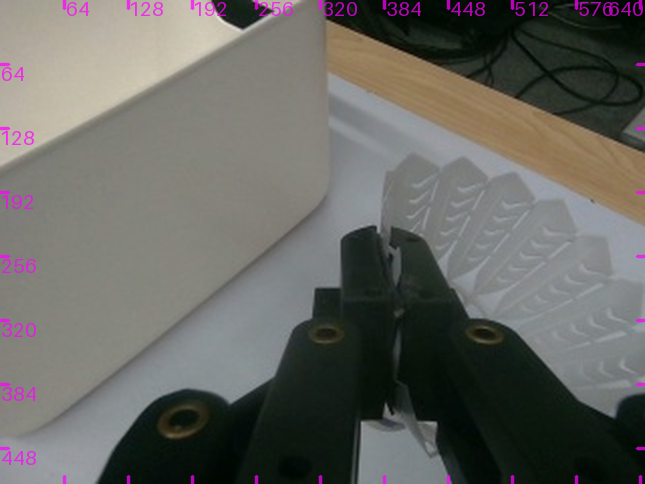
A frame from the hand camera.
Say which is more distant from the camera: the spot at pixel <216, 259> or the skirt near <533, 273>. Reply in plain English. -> The spot at pixel <216, 259>, by depth.
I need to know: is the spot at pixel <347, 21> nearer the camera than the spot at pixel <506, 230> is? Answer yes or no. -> No.
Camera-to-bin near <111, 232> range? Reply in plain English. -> 17.7 cm from the camera.
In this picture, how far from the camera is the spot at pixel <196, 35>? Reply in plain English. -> 31.3 cm.
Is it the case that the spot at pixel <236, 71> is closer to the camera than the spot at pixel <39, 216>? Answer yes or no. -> No.
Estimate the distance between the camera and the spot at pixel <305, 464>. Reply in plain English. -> Roughly 5.0 cm.
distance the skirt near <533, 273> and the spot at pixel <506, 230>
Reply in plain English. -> Best guess: 1.9 cm.
